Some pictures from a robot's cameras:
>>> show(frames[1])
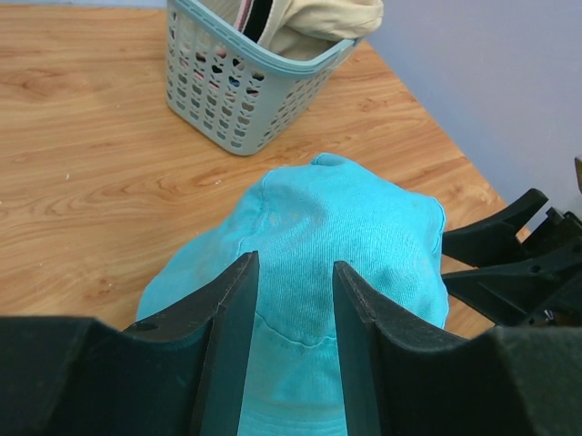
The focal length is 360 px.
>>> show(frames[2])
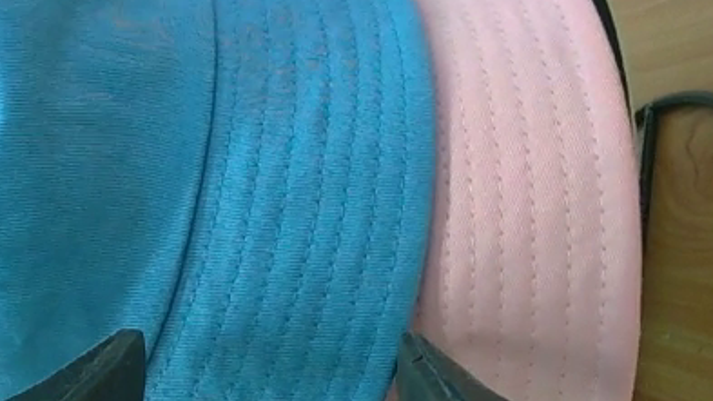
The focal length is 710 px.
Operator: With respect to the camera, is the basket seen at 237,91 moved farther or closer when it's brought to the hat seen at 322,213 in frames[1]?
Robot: closer
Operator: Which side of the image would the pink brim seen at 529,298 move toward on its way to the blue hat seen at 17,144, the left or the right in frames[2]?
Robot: left
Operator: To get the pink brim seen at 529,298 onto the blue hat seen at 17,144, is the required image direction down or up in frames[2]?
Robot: up
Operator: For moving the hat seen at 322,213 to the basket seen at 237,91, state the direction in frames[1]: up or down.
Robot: up
